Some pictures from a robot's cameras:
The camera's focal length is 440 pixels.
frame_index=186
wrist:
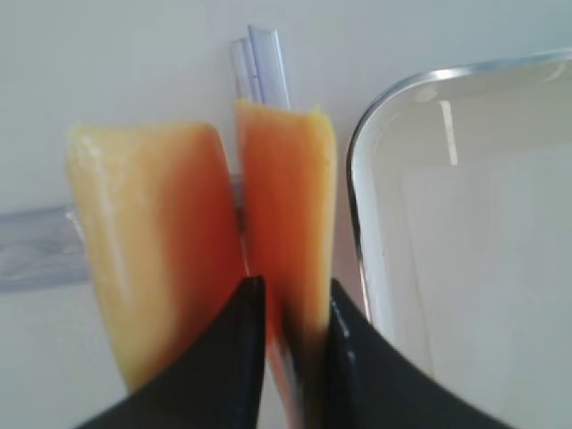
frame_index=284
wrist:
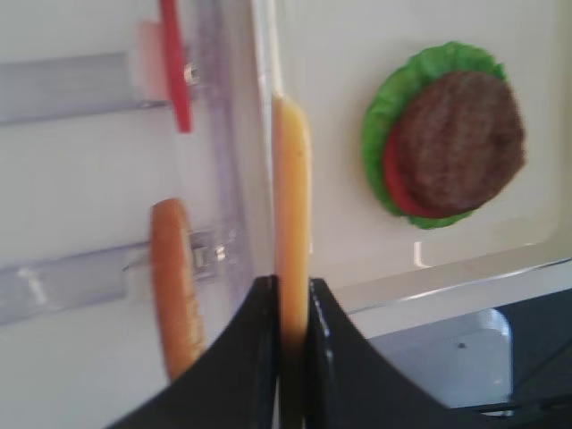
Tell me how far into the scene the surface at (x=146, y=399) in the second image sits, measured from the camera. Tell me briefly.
About 297 mm.
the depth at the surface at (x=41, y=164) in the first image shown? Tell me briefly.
About 181 mm from the camera.
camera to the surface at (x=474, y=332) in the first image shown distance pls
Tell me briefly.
180 mm, roughly.
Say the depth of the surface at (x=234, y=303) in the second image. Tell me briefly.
Looks like 306 mm.
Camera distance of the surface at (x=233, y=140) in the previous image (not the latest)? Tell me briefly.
I'd say 167 mm.
